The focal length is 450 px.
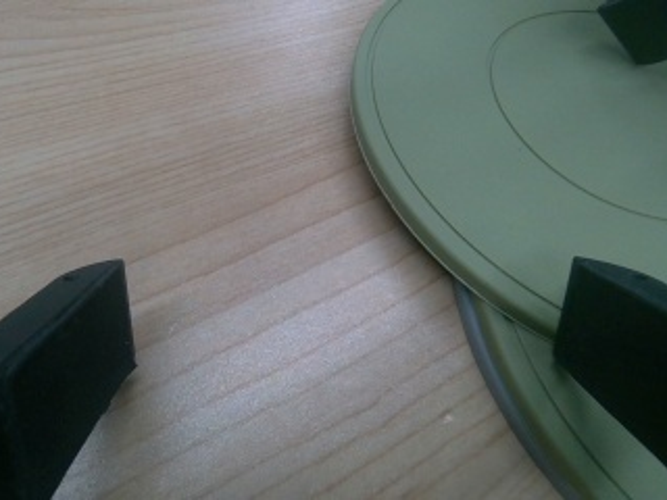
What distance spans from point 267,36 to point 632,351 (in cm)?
13.8

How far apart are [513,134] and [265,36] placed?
3.44 inches

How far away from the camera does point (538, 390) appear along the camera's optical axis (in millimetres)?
93

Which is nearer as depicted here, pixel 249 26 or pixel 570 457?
pixel 570 457

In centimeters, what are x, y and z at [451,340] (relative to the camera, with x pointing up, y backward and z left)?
(-2.2, -11.4, -2.9)

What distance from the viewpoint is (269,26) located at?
0.512ft

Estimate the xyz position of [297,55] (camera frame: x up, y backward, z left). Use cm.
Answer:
(6.5, -15.1, 1.3)

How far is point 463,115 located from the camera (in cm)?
12.8

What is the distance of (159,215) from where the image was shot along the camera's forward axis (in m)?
0.116

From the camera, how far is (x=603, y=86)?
0.461 ft

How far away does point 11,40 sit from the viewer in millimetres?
136

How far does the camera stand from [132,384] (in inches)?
3.81

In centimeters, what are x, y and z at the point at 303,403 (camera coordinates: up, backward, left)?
(-3.4, -10.1, 0.7)

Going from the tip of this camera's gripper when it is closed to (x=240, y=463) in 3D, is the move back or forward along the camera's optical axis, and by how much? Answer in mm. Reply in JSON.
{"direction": "back", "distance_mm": 20}

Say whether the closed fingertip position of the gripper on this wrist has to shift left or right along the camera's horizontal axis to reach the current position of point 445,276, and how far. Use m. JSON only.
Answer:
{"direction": "right", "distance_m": 0.029}

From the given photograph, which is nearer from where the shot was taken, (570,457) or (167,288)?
(570,457)

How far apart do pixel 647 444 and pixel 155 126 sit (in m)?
0.133

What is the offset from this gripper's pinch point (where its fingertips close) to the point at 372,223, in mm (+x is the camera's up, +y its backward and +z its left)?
(15, -12, -11)

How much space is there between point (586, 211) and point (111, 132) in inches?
4.94

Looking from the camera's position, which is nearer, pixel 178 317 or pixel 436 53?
pixel 178 317

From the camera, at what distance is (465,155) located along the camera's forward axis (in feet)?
0.397

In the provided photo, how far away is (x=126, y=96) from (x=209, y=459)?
0.106m

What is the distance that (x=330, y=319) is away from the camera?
0.111 m

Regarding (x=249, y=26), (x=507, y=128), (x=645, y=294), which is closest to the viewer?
(x=645, y=294)

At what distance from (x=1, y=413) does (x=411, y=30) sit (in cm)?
14.1

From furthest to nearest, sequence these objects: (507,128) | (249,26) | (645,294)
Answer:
1. (249,26)
2. (507,128)
3. (645,294)

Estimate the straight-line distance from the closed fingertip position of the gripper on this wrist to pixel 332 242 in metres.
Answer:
0.012
